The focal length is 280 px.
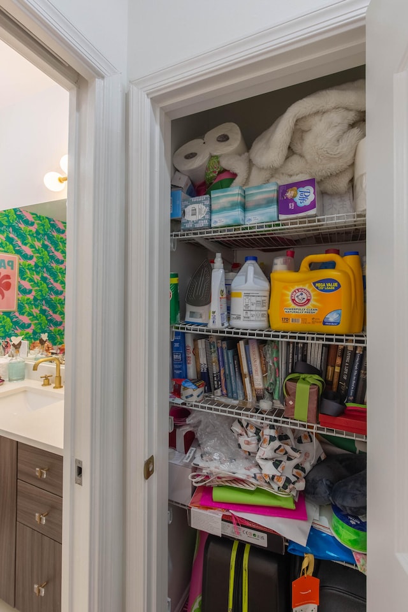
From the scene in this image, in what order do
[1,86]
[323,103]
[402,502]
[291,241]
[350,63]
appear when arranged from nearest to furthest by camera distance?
[402,502], [350,63], [323,103], [291,241], [1,86]

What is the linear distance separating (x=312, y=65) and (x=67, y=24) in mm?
607

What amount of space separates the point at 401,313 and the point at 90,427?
79 cm

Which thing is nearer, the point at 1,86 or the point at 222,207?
the point at 222,207

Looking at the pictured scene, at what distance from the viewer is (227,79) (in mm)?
771

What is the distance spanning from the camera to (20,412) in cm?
156

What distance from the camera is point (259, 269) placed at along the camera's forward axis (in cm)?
104

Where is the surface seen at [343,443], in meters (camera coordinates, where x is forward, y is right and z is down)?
(1.15, 0.57, 0.57)

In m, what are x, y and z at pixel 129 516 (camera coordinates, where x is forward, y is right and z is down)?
(0.87, -0.23, 0.66)

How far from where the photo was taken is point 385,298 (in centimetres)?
47

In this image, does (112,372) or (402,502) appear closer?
(402,502)

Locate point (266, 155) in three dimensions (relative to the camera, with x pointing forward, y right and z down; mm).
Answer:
(974, 220, -525)

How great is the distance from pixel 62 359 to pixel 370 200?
1848 mm

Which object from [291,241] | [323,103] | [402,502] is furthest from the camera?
[291,241]

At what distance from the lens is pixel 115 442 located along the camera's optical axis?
0.85m

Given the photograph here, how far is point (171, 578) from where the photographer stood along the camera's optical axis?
1.13 metres

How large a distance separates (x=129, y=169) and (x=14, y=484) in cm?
144

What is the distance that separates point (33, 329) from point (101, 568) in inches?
61.7

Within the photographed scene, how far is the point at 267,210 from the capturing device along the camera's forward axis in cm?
95

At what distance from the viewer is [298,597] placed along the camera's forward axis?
0.90 m

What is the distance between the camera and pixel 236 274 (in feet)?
3.66

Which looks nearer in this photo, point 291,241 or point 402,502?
point 402,502

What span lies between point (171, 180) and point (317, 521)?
136 cm
